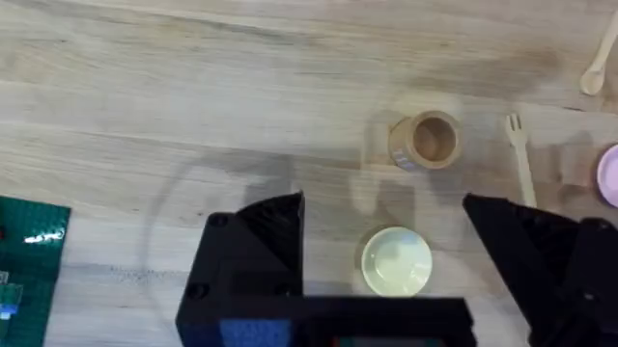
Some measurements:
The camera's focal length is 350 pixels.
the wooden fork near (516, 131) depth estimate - 16.2 inches
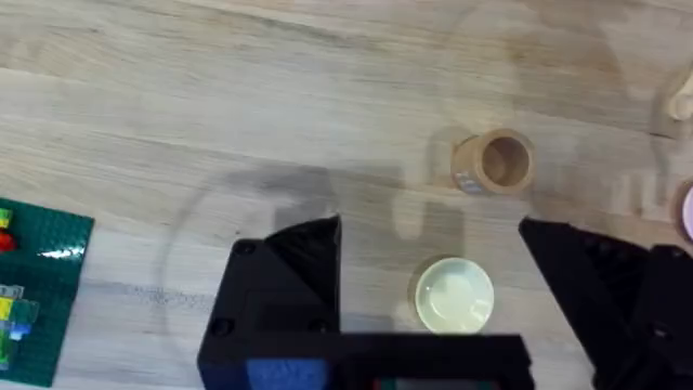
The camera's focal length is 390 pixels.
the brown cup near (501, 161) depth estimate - 15.1 inches
